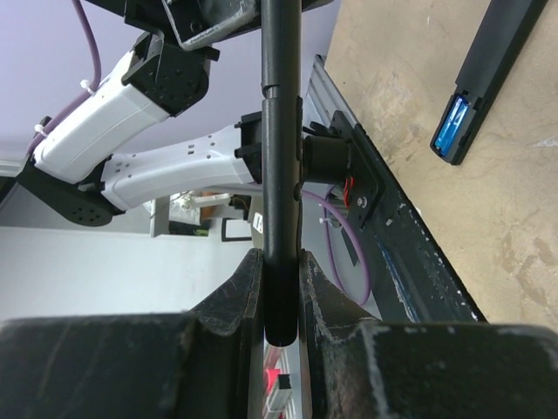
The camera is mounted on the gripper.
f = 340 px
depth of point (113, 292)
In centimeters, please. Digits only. 240.5
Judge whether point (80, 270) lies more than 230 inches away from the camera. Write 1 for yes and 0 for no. 0
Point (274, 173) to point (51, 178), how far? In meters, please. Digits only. 0.398
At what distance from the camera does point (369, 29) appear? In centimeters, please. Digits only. 45.2
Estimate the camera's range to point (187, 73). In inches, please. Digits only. 11.7
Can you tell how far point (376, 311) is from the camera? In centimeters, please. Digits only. 38.3
